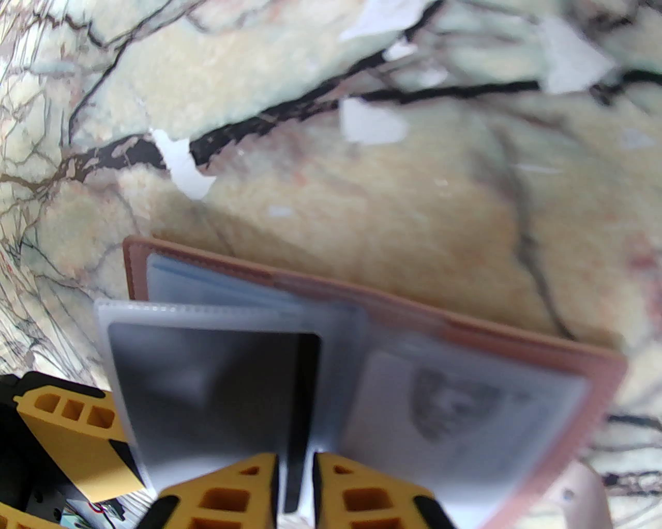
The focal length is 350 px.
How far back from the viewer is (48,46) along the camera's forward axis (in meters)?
0.118

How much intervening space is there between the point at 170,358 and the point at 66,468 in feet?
0.273

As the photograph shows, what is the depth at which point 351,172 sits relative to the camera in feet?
0.256

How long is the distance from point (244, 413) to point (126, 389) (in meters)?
0.034

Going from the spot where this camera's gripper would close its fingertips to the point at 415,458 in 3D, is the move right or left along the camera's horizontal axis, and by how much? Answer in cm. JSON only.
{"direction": "right", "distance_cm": 3.1}

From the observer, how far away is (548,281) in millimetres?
64

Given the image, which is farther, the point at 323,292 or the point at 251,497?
the point at 323,292

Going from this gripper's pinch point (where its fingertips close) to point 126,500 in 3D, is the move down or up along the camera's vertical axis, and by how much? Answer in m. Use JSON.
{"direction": "down", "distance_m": 0.165}

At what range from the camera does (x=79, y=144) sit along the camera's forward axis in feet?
0.389

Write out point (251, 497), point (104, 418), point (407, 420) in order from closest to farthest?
point (251, 497)
point (407, 420)
point (104, 418)

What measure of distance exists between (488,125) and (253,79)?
59mm

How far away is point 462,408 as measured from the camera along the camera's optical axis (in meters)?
0.074

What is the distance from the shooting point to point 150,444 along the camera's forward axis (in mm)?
89

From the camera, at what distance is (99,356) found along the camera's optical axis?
153 mm

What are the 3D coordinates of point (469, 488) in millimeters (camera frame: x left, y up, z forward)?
(-51, -67, 77)

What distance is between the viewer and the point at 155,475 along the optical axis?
3.69 inches

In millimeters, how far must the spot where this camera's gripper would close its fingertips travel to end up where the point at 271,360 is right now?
28

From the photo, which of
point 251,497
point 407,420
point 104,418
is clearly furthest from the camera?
point 104,418

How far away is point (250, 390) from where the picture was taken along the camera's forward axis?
86 mm

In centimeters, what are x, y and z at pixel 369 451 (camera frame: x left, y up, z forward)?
(-2.0, -5.3, 8.8)

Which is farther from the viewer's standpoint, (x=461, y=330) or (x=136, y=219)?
(x=136, y=219)

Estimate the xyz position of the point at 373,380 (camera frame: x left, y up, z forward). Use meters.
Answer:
(-0.019, -0.028, 0.082)

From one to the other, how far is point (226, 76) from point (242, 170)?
0.093 feet

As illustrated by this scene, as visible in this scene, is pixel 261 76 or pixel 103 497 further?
pixel 103 497

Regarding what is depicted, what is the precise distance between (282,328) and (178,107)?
0.236ft

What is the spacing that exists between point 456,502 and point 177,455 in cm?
9.0

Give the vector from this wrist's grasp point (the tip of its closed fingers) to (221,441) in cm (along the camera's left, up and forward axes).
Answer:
(2.5, -0.3, 0.1)
